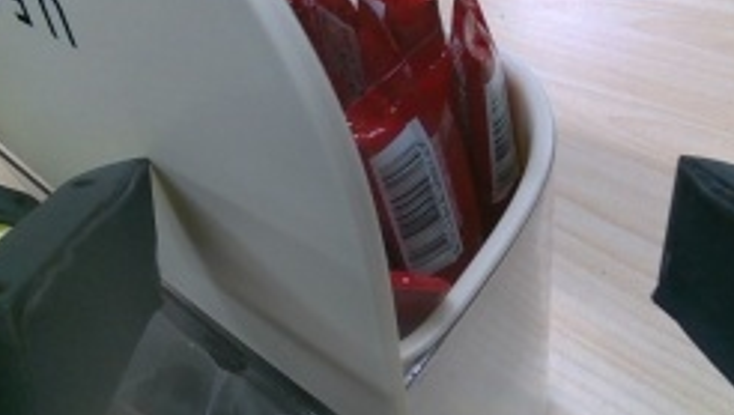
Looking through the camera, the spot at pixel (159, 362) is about 14.3 centimetres away.
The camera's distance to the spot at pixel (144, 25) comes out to 8.1 centimetres.
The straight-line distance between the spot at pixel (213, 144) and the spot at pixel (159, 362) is 7.4 centimetres.
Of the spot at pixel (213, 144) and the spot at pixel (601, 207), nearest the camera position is the spot at pixel (213, 144).
